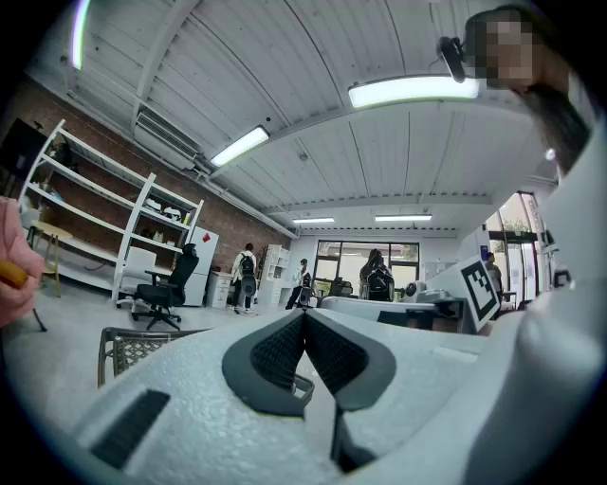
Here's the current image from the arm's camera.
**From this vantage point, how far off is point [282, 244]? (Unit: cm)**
Approx. 558.9 cm

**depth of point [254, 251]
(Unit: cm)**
Approx. 434.3 cm

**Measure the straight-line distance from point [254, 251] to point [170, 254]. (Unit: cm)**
Approx. 238.3 cm

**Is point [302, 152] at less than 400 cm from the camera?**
Yes

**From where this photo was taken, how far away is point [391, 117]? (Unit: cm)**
Approx. 123.7 cm

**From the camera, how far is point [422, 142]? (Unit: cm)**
Approx. 138.1 cm

